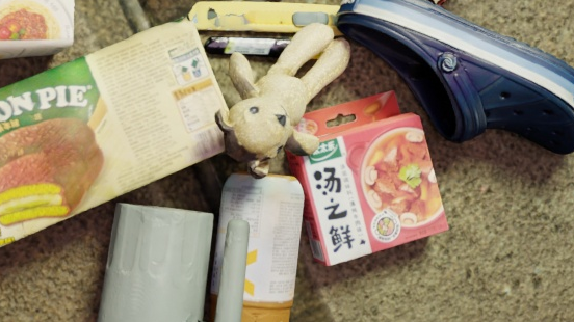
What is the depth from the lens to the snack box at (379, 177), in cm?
81.7
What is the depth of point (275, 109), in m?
0.737
